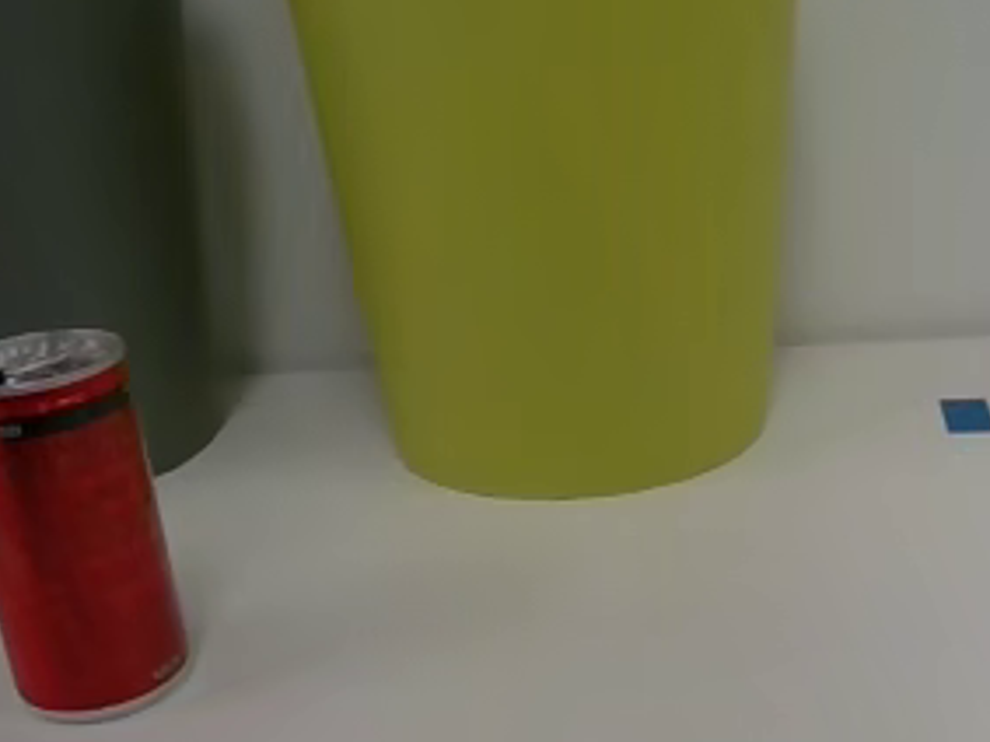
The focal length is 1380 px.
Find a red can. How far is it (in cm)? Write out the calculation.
Location: (50, 463)
Edges: (22, 338), (104, 714)
Apparent size = sqrt((104 - 22)**2 + (714 - 338)**2) = 385 px
True size ~ 11.1 cm
Distance = focal length * true size / apparent size = 1380 * 11.1 / 385 = 39.8 cm
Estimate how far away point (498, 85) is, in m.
0.445
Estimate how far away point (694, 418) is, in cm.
51.6
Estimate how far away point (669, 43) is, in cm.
44.2
